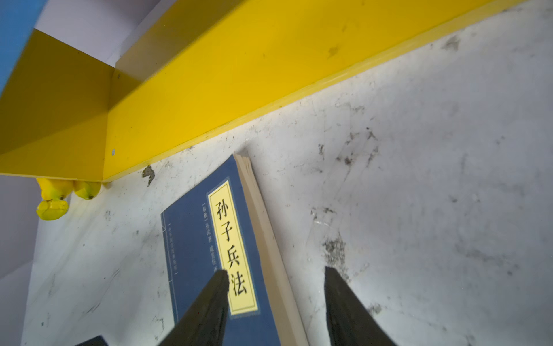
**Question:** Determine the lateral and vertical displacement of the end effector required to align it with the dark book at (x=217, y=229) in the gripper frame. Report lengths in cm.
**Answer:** Left: 4.9 cm, down: 3.2 cm.

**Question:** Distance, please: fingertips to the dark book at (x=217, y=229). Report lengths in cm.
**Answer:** Roughly 8.8 cm.

